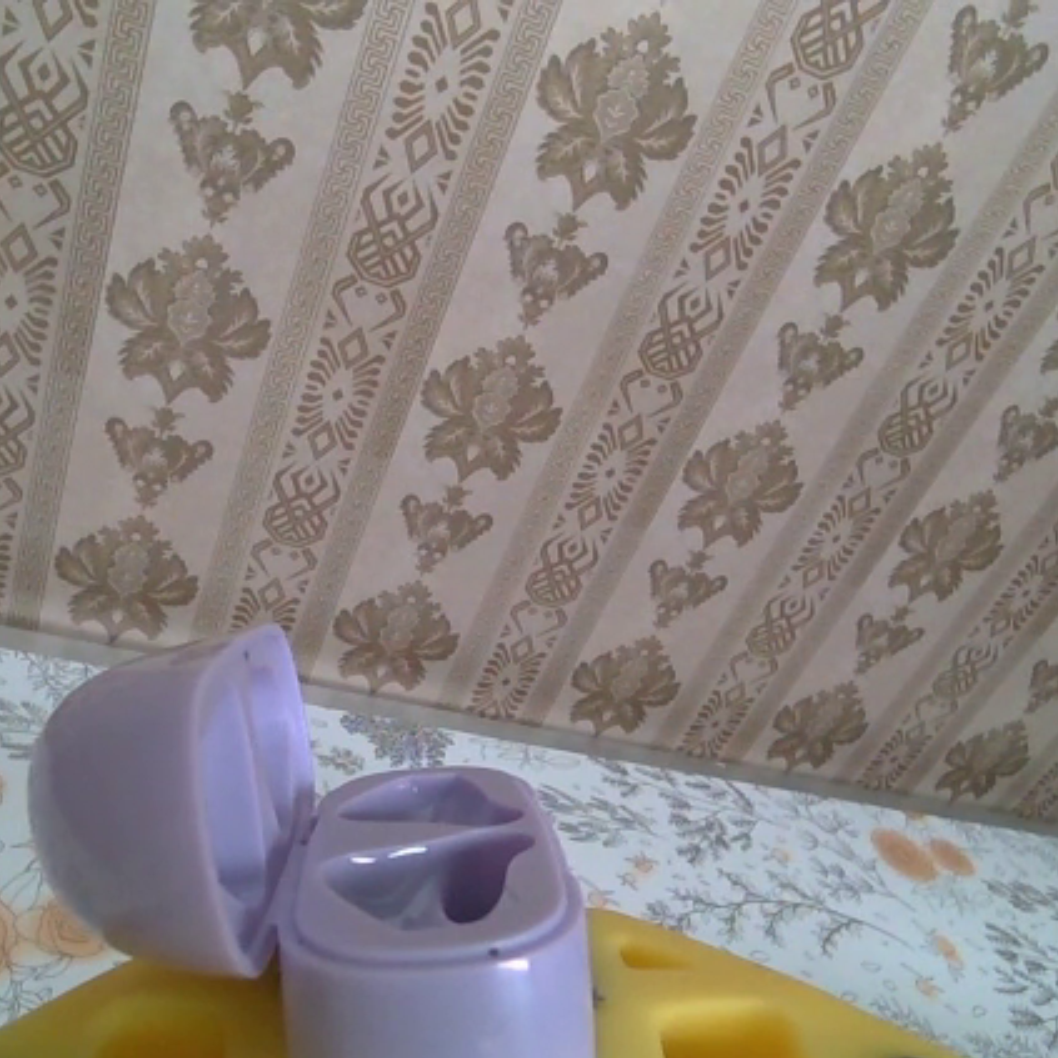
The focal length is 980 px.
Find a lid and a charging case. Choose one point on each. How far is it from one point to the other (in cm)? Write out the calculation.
Lid: at (156, 801), depth ≈ 6.3 cm
Charging case: at (431, 1004), depth ≈ 5.8 cm
Difference in the image plane ≈ 2.1 cm
Depth difference = 6.3 − 5.8 = 0.5 cm
Straight-line distance = √(difference in the image plane² + depth difference²) = √(2.1² + 0.5²) = 2.2 cm
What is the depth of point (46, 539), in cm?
46.5
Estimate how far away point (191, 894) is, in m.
0.06
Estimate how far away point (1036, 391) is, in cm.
49.3
